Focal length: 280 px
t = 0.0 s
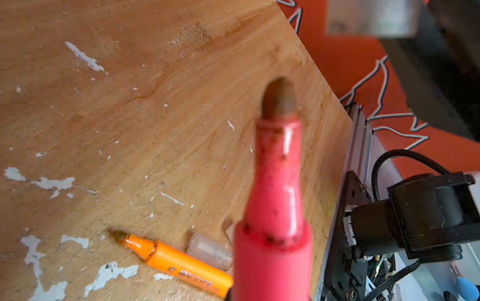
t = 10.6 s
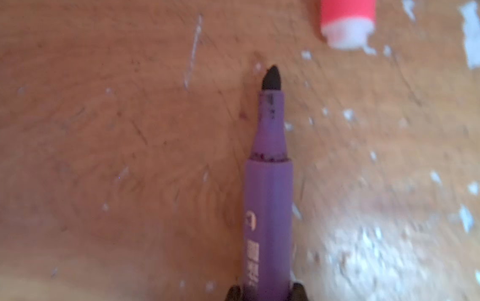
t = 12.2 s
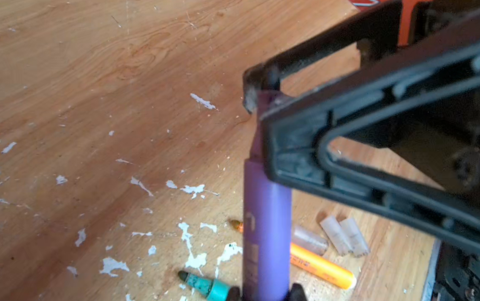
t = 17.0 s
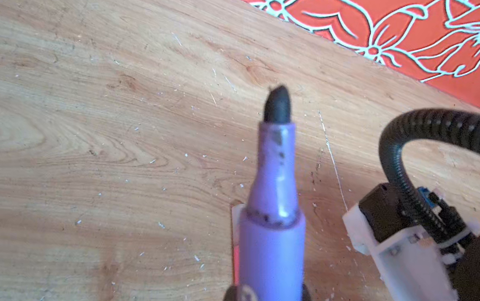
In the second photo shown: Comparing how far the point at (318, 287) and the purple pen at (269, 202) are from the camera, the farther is the point at (318, 287).
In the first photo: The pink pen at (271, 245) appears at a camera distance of 1.9in.
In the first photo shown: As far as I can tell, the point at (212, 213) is 9.7in from the camera.
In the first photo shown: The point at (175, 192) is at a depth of 9.0in.
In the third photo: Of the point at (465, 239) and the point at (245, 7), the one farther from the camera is the point at (245, 7).
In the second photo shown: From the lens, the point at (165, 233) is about 4.0in away.
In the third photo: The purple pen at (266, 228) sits 3.2in from the camera.
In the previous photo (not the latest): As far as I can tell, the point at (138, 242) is 8.9in from the camera.
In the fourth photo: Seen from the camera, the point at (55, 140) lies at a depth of 10.1in.
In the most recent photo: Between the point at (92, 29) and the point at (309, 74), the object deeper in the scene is the point at (309, 74).
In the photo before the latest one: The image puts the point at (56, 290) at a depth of 7.9in.
